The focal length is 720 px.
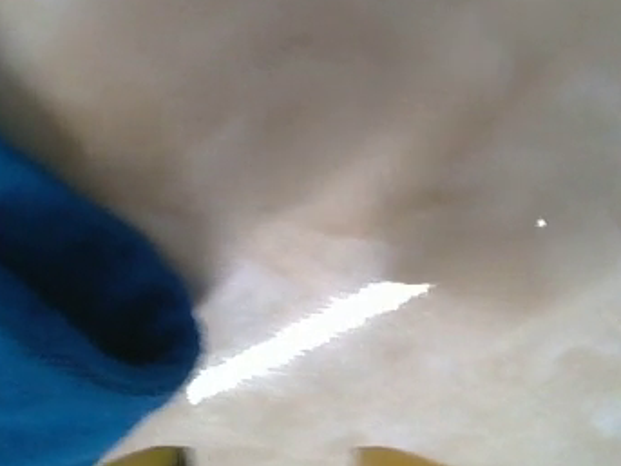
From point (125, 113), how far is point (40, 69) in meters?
0.015

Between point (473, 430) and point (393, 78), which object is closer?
point (393, 78)

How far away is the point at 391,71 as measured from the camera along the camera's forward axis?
97 millimetres

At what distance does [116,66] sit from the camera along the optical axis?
10.3 centimetres

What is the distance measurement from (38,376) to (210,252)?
0.111 feet

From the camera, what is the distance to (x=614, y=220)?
101mm

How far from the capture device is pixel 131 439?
0.138 m

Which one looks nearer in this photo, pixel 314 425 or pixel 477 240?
pixel 477 240

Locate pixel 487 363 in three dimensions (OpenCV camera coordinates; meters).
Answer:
(0.028, 0.021, 0.116)

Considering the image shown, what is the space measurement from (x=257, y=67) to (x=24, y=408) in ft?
0.224

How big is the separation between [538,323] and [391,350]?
0.076 ft

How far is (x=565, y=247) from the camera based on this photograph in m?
0.105

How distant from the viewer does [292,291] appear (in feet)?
0.379

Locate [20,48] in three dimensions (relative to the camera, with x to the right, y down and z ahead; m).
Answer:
(-0.044, -0.028, 0.104)

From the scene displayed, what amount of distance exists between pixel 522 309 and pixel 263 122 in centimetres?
4.8

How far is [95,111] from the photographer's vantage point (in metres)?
0.107

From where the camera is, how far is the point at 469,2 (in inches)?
3.59

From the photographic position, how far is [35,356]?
0.110 metres

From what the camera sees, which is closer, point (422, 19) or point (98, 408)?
point (422, 19)

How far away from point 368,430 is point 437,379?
0.66 inches

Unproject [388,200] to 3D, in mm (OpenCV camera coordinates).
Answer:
(11, -5, 106)
